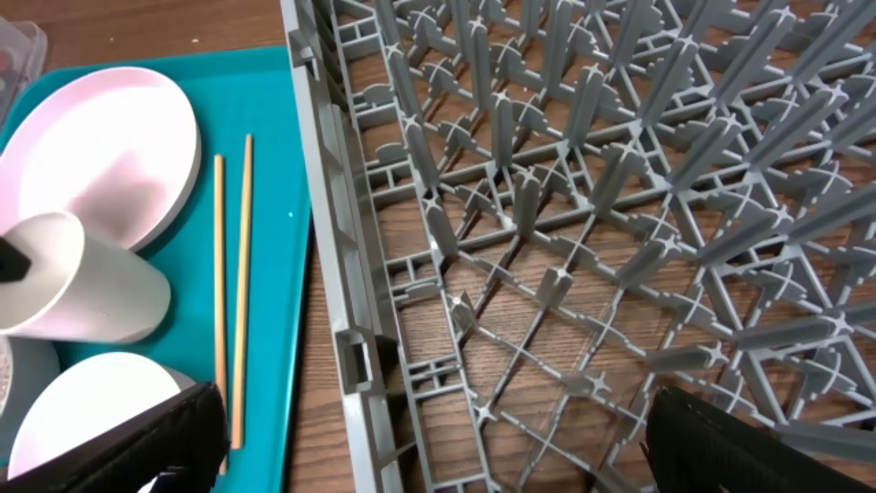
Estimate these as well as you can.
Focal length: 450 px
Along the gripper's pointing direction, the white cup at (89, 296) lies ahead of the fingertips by 6.2 in.
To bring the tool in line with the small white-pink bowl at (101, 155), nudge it left.
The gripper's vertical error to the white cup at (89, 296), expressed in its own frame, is 2.7 in down.
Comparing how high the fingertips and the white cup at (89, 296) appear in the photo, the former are lower.
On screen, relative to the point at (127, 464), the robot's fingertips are higher.
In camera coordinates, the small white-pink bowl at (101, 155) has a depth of 15.2 in.
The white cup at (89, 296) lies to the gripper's left.
